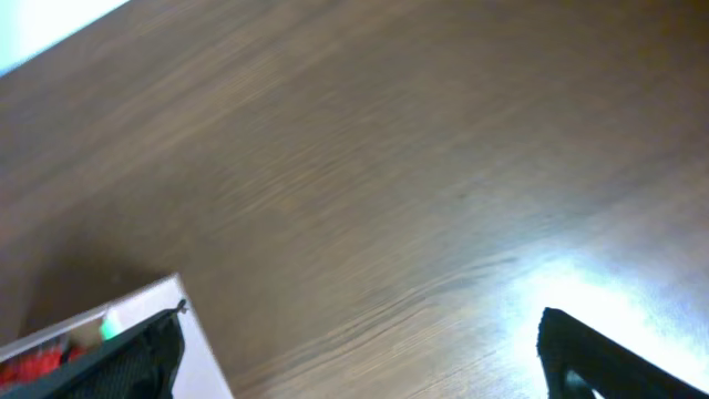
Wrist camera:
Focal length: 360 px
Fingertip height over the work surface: 27.3 centimeters.
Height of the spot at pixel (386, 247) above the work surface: 0.0 centimeters.
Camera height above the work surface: 36.7 centimeters.
